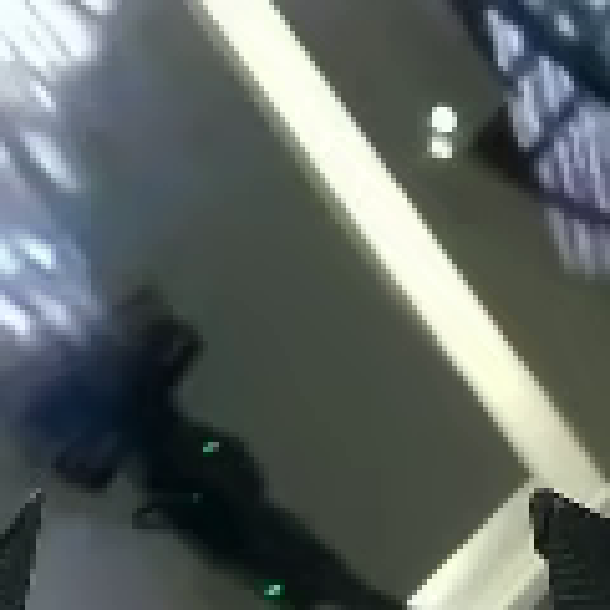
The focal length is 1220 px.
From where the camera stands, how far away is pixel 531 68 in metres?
0.534

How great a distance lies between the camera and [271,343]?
16.59 inches

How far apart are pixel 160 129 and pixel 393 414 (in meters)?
0.130

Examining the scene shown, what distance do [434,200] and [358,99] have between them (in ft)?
0.163

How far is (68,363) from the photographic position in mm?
381

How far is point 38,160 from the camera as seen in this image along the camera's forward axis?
0.401 m

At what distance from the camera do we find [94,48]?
0.427m

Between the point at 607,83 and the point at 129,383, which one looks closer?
the point at 129,383

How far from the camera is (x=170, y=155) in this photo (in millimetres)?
427

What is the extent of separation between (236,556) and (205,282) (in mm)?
93

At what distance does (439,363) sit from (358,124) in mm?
98

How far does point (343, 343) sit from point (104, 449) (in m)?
0.101

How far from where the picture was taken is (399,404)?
439 mm

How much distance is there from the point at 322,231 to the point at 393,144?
2.18 inches

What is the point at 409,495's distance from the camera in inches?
16.85

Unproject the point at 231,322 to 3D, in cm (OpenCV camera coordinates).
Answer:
(-2.5, 0.6, 41.6)

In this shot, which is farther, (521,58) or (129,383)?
(521,58)

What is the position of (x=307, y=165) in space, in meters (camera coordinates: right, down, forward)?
(0.001, -0.052, 0.456)

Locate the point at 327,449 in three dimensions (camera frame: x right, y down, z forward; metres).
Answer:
(0.008, 0.050, 0.418)

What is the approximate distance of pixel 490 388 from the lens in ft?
1.519

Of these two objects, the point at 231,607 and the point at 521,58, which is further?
the point at 521,58
